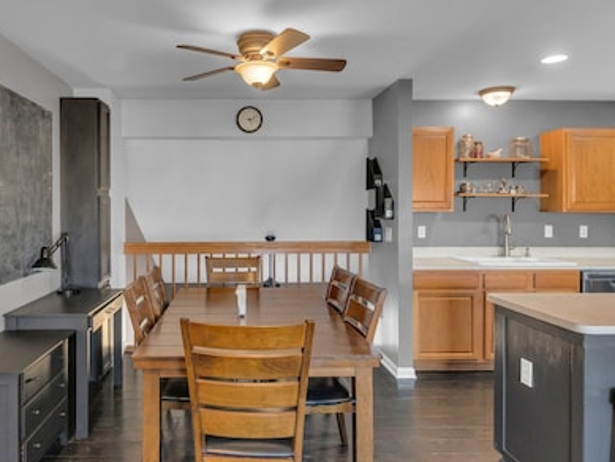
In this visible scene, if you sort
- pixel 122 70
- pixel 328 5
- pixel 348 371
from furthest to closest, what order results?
1. pixel 122 70
2. pixel 328 5
3. pixel 348 371

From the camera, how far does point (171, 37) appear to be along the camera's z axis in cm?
300

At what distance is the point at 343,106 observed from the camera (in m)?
5.01

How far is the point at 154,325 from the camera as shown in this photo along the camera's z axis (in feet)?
8.68

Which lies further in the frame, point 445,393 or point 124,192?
point 124,192

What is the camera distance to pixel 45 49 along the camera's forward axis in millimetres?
3145

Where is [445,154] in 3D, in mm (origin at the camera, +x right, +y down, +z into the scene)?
(1203, -687, 4708)

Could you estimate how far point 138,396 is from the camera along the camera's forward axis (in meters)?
3.59

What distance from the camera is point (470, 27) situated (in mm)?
3094

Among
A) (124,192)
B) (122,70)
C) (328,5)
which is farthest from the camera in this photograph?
(124,192)

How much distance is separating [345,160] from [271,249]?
1367 mm

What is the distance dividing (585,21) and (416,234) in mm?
2378

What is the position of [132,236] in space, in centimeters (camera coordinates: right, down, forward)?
(-187, 6, 516)

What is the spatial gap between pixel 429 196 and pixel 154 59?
8.68 ft

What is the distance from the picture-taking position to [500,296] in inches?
106

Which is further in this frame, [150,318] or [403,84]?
[403,84]

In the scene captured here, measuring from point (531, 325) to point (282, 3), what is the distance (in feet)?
6.48

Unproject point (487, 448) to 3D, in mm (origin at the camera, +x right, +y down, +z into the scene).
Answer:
(1022, 1257, 3067)

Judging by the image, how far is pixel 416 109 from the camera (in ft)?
16.4

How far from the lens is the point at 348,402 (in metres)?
2.28

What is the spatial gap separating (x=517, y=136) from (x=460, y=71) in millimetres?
1401

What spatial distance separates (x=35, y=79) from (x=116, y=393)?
2.35m
